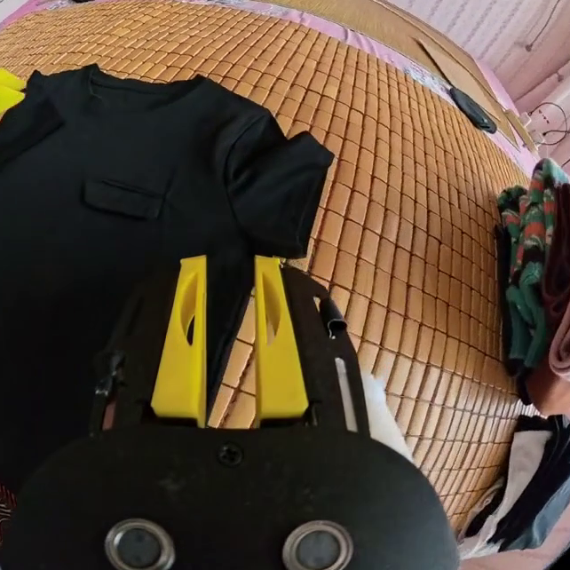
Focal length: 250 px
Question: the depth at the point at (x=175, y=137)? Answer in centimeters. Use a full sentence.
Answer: The depth of the point at (x=175, y=137) is 20.4 centimeters.

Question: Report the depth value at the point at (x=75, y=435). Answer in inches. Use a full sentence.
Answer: The depth of the point at (x=75, y=435) is 5.4 inches.

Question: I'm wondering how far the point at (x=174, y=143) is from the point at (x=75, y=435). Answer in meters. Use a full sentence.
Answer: The distance separating the point at (x=75, y=435) and the point at (x=174, y=143) is roughly 0.287 meters.

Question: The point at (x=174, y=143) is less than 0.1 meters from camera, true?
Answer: no

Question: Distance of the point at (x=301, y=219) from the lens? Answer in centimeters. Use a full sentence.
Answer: The camera is separated from the point at (x=301, y=219) by 22.0 centimeters.

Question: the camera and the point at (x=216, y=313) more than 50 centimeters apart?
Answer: no

